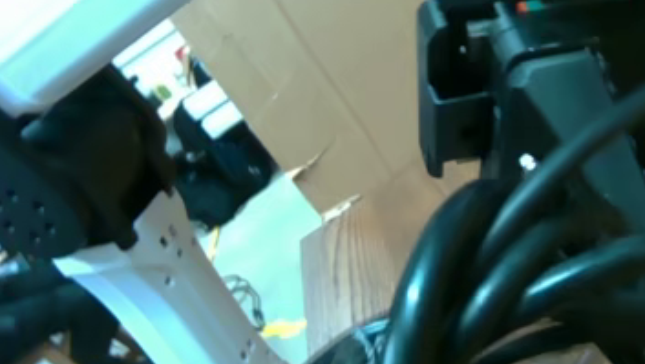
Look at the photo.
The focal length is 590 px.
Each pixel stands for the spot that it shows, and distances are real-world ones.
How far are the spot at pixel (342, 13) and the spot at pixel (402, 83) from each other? 14.6 cm
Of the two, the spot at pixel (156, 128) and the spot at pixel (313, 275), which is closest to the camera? The spot at pixel (156, 128)
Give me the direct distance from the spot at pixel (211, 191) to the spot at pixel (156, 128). 339.0 cm
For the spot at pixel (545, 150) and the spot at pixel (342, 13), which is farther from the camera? The spot at pixel (342, 13)
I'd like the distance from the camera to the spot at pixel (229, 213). 376.6 cm
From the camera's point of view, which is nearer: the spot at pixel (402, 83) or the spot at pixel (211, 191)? The spot at pixel (402, 83)
